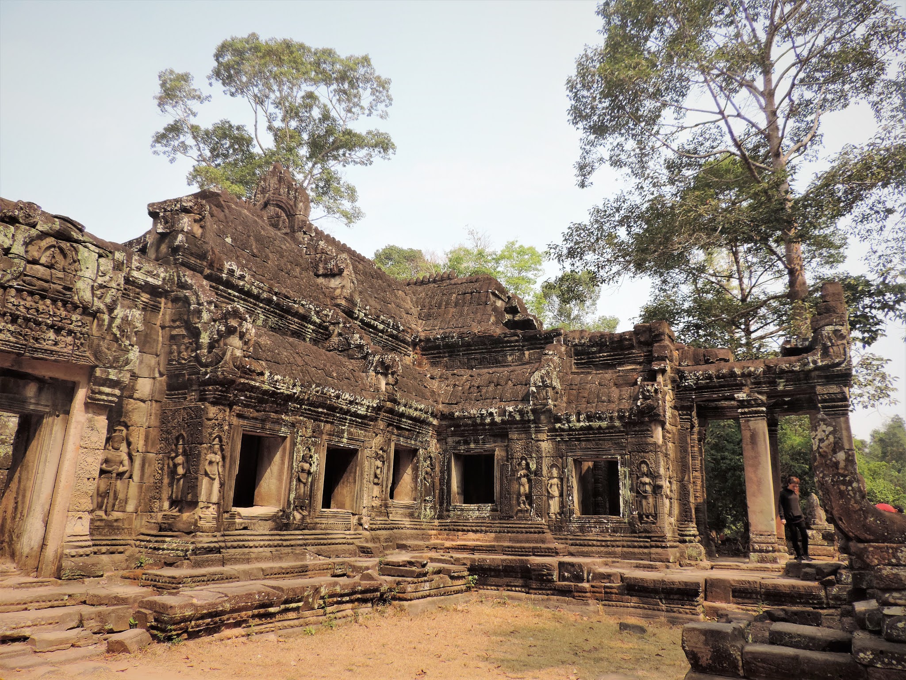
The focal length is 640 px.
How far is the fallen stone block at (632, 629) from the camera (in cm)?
850.0
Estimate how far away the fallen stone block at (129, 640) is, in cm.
576.2
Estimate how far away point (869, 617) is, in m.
4.605
